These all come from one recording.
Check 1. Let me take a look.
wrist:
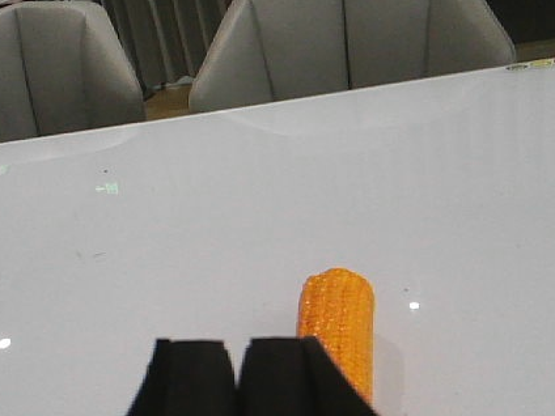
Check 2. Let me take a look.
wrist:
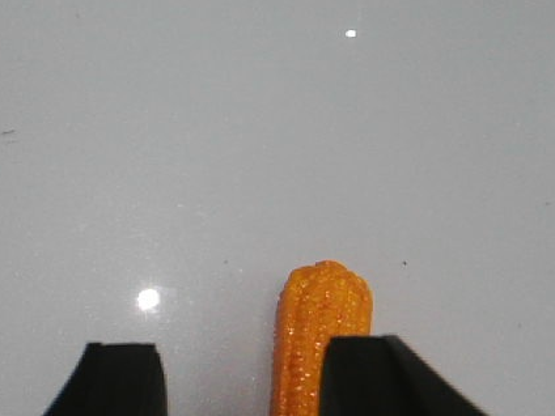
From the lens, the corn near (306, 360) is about 28.9 cm away.
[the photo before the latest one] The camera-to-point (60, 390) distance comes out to 40.9 cm.
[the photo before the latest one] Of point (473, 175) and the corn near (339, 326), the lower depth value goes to the corn near (339, 326).
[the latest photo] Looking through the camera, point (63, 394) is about 9.6 cm away.
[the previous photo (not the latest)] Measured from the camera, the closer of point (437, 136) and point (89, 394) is point (89, 394).
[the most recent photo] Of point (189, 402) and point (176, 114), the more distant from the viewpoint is point (176, 114).
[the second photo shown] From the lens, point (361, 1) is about 51.8 cm away.
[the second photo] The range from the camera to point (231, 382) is 32.4 cm.
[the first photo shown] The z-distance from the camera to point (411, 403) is 35.9 cm.
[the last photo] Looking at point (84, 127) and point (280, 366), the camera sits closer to point (280, 366).
